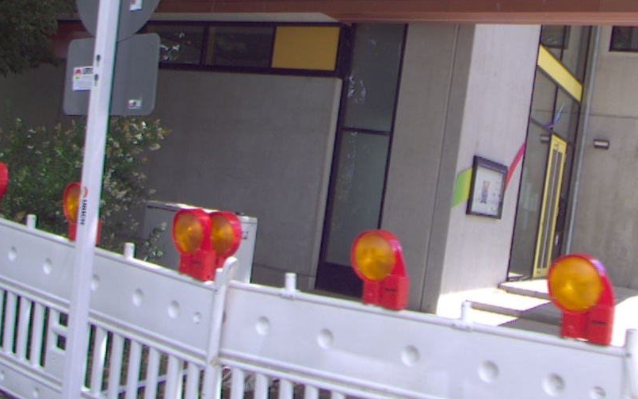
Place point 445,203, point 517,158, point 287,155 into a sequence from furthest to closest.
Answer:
point 517,158
point 287,155
point 445,203

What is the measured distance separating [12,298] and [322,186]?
6.60 meters

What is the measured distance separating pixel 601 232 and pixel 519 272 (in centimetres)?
193

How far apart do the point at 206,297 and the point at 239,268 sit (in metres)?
0.20

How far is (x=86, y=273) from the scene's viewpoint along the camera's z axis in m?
3.42

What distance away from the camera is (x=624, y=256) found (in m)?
14.9

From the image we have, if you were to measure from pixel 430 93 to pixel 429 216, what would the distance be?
1550mm

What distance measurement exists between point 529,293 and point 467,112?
3323mm

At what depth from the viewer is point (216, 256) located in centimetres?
357

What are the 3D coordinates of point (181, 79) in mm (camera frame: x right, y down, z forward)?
(-2120, -1790, 12479)

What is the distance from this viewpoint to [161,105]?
11.3 feet

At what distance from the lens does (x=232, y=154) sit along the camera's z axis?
11.8m

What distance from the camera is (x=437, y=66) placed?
1010cm

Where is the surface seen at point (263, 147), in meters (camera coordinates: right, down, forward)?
(-0.78, -0.71, 11.44)

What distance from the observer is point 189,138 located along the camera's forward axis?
486 inches

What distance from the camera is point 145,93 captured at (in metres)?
3.32

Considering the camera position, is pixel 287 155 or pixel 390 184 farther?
pixel 287 155

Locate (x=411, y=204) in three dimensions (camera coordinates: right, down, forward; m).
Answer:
(1.23, 0.07, 10.21)

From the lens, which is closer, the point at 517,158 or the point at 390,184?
the point at 390,184

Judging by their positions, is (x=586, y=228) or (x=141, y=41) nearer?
(x=141, y=41)

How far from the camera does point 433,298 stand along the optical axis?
32.8ft

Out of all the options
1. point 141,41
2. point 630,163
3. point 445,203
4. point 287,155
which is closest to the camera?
point 141,41

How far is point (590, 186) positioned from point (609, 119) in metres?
1.36
